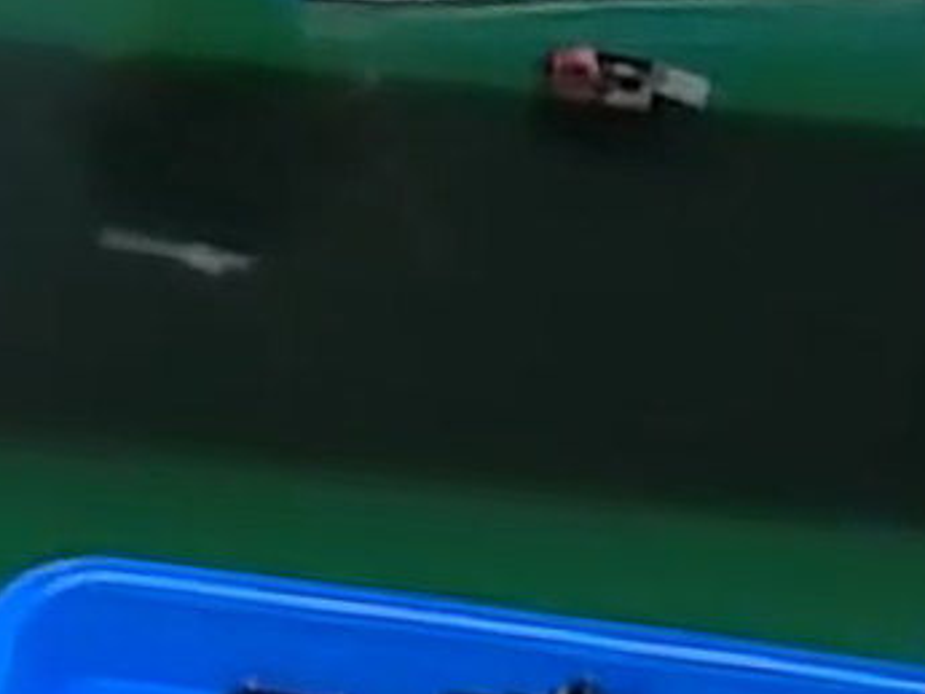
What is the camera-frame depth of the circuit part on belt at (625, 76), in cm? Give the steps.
Edges: (541, 70), (709, 97)
Physical span across the view ~ 6.0 cm
Apparent span = sqrt((709 - 541)**2 + (97 - 70)**2) = 170 px
Focal length ~ 2150 px
Depth = focal length * physical span / apparent span = 2150 * 6.0 / 170 = 75.9 cm
